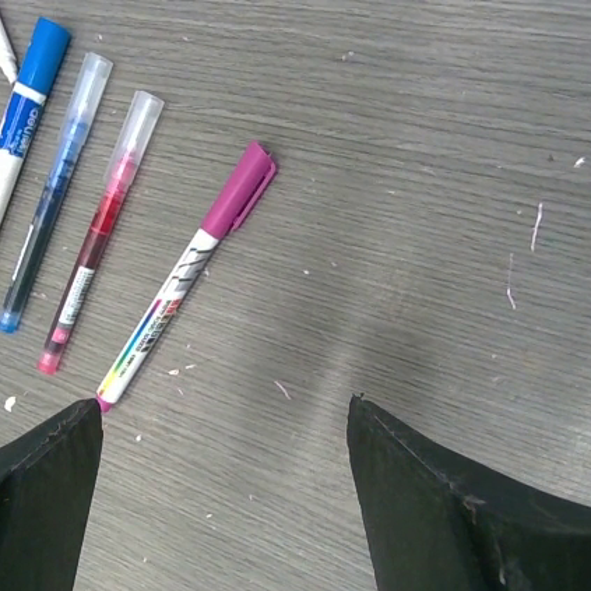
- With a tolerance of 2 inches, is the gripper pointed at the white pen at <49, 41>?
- no
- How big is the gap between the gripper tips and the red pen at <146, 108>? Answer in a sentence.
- The gap between the jaw tips and the red pen at <146, 108> is about 6.0 inches.
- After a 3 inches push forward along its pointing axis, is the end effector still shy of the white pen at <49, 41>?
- yes
